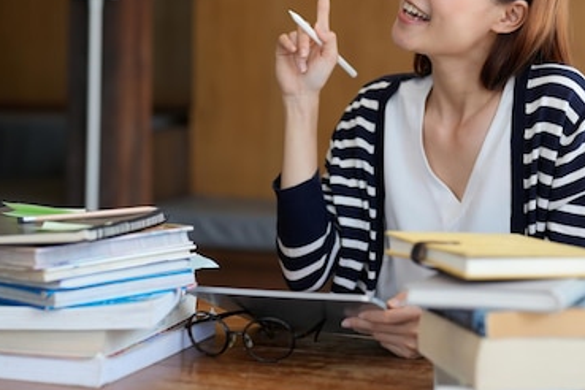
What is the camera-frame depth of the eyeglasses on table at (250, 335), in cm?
171.8
